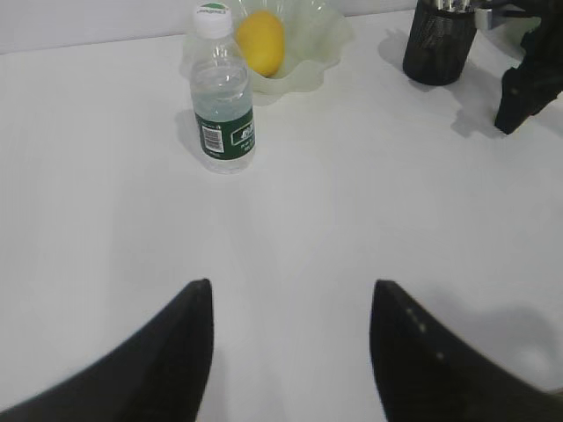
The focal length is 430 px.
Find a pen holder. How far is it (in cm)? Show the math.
Position in the image: (442, 34)
Edge pixels: (409, 38), (468, 52)
Apparent size = √((468 − 409)² + (52 − 38)²) = 61 px
True size ≈ 7.4 cm
Depth = focal length × true size / apparent size = 430 × 7.4 / 61 = 52.2 cm
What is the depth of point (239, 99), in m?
0.410
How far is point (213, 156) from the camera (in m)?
0.457
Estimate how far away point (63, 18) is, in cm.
60.7
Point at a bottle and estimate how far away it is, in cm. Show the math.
Position in the image: (220, 75)
Edge pixels: (191, 91), (250, 85)
Apparent size = √((250 − 191)² + (91 − 85)²) = 59 px
True size ≈ 5.5 cm
Depth = focal length × true size / apparent size = 430 × 5.5 / 59 = 40.1 cm
